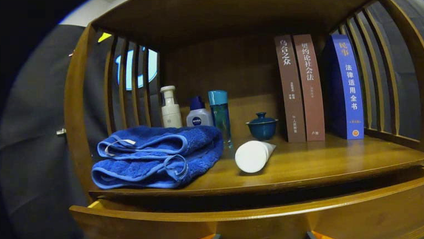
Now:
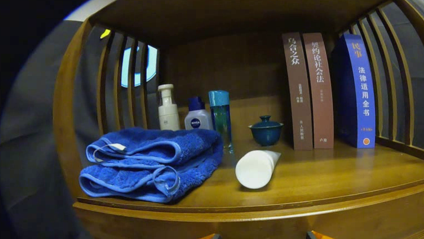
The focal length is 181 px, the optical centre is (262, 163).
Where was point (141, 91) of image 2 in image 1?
[144, 92]
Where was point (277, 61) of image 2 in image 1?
[270, 62]
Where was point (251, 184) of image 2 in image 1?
[249, 169]
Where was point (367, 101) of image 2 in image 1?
[354, 96]
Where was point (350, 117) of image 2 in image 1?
[339, 111]
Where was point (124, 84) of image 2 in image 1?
[128, 86]
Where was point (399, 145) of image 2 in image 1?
[387, 135]
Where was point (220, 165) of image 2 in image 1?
[220, 157]
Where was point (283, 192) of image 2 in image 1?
[278, 174]
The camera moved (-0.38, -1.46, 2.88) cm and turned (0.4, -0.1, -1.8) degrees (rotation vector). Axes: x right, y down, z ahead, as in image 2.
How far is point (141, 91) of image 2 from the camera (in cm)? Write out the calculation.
Same point in image 1: (144, 92)
Lens distortion: too large to triangulate
Depth by eye ~ 32.0 cm
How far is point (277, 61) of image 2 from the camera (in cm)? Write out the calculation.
Same point in image 1: (270, 62)
Lens distortion: too large to triangulate
Depth by eye ~ 41.0 cm
